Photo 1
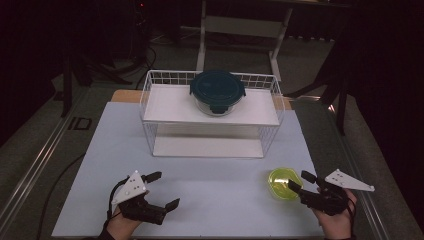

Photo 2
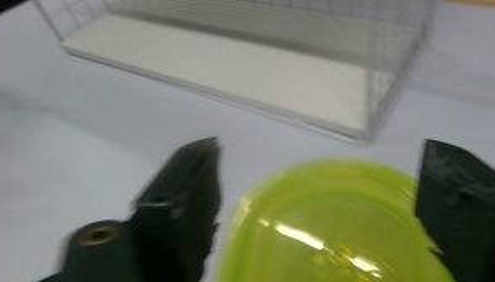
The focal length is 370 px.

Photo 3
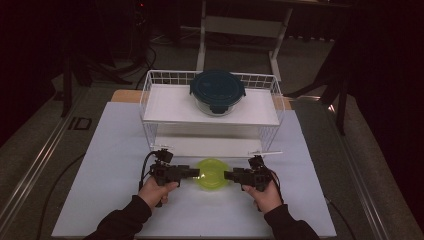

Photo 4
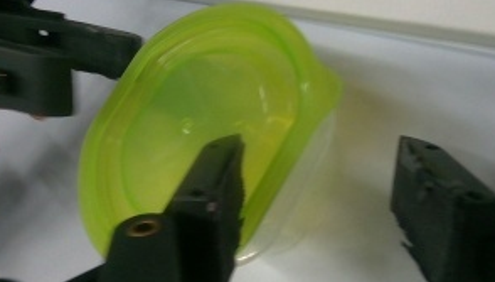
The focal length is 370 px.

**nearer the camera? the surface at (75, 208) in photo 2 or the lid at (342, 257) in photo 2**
The lid at (342, 257) in photo 2

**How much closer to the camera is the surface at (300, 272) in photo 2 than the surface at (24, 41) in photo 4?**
0.041 meters

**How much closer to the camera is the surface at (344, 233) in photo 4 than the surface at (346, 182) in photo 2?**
0.032 meters

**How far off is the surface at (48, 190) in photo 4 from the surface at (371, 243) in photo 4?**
0.242 meters

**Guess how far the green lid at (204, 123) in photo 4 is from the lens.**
0.131 meters

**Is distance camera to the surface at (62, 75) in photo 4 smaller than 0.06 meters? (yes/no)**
No

